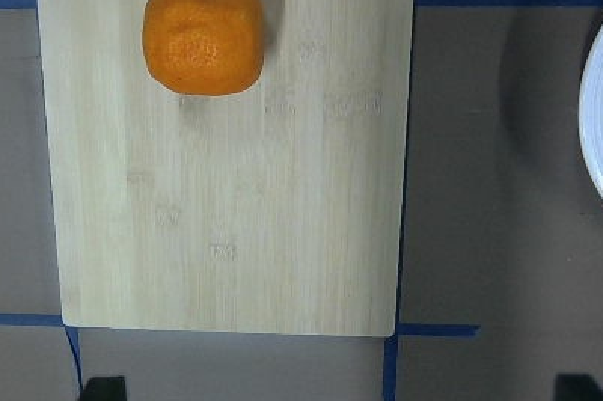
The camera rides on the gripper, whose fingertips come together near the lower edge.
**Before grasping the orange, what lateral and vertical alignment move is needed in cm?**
Left by 5.5 centimetres, up by 9.3 centimetres.

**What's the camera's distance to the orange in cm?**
38.8 centimetres.

